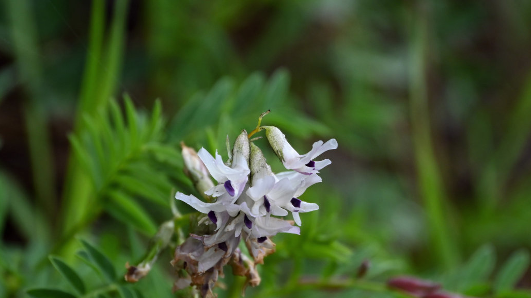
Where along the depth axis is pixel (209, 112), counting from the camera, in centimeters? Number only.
19.7
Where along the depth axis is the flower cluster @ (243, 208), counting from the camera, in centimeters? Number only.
14.0
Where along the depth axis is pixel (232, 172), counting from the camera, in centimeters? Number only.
14.0
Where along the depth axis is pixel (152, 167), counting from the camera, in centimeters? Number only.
18.0
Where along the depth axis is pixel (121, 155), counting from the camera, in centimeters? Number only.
17.9
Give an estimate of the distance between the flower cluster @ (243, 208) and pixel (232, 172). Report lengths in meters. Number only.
0.006
